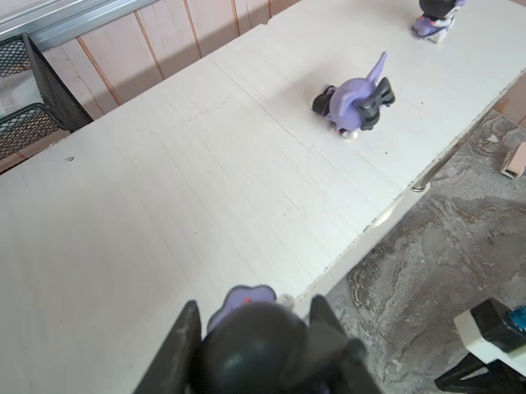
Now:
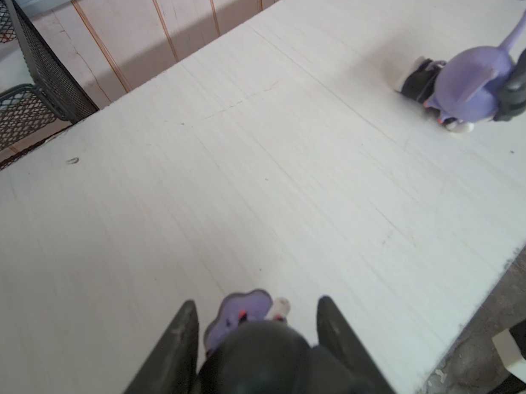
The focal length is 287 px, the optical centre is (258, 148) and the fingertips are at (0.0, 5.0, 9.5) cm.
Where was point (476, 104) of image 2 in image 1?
[349, 119]
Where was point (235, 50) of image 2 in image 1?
[197, 77]
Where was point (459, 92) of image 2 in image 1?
[336, 110]
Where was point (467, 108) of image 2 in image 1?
[345, 121]
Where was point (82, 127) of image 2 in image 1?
[77, 134]
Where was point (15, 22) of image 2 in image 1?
[30, 55]
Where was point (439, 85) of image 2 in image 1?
[330, 105]
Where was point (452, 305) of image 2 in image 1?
[323, 255]
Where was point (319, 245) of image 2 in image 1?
[239, 217]
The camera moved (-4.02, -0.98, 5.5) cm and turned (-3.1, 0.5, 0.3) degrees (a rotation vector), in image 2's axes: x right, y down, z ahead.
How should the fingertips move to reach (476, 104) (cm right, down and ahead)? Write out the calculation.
Same point in image 1: (349, 119)
Lens distortion: small
Corrected for the turn = (349, 119) rotated by (3.1, -0.5, -0.3) degrees = (347, 103)
Disparity in x = 347 − 476 = -129 px
Pixels from centre = 347 − 258 = 89 px
Depth = (focal length × move right − pixels from centre × move ahead) / disparity = (287 × (-4.02) − 89 × 5.5) / (-129) = (-1153.74 − 489.5) / (-129) = -1643.24 / (-129) = 12.7 cm
Right of the camera ≈ 9.7 cm
Down from the camera ≈ -1.8 cm
Offset = (right, down, depth) − fingertips = (9.7, -1.8, 12.7) − (0.0, 5.0, 9.5) = (9.7, -6.8, 3.2) cm
Would closing now pinch that exact spot? no
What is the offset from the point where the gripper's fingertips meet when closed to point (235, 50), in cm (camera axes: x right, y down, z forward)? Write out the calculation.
Same point in image 1: (197, 77)
Lens distortion: small
Corrected for the turn = (197, 77) rotated by (3.1, -0.5, -0.3) degrees = (193, 60)
Disparity in x = 193 − 235 = -42 px
Pixels from centre = 193 − 258 = -65 px
Depth = (focal length × move right − pixels from centre × move ahead) / disparity = (287 × (-4.02) − (-65) × 5.5) / (-42) = (-1153.74 − (-357.5)) / (-42) = -796.24 / (-42) = 19.0 cm
Right of the camera ≈ -1.5 cm
Down from the camera ≈ -6.0 cm
Offset = (right, down, depth) − fingertips = (-1.5, -6.0, 19.0) − (0.0, 5.0, 9.5) = (-1.5, -11.0, 9.5) cm
Would closing now pinch that exact spot? no
